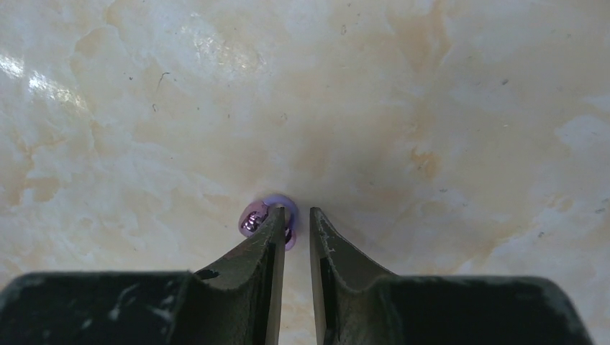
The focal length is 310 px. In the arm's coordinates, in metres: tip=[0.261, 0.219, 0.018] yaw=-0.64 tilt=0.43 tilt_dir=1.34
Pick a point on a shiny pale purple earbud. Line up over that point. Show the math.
Shiny pale purple earbud: pixel (255, 213)
Going straight down, the gripper lands at: (299, 210)
Error right in the picture ≈ -0.022 m
Error up in the picture ≈ -0.001 m
Picture right, in the arm's axes = (cos(yaw), sin(yaw)) = (cos(-0.64), sin(-0.64)) = (0.802, -0.597)
Picture up, in the arm's axes = (-sin(yaw), cos(yaw)) = (0.597, 0.802)
Move = error right × picture right + error up × picture up = -0.022 × (0.802, -0.597) + (-0.001) × (0.597, 0.802) = (-0.018, 0.012) m
Goal = tip + move = (0.261, 0.219) + (-0.018, 0.012) = (0.243, 0.231) m
Distance to move = √((-0.018)² + 0.012²) = 0.022 m
Already lined up (within 0.02 m)? 0.022 ≥ 0.02, so no
